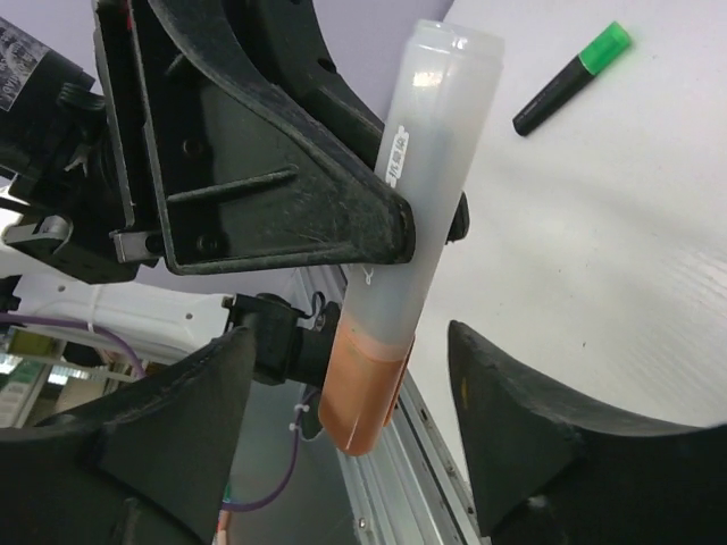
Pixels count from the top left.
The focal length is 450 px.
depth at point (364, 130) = 12.3 centimeters.
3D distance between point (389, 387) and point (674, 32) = 33.6 centimeters.
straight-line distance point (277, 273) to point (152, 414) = 72.8 centimeters.
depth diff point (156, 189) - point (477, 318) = -23.3 centimeters.
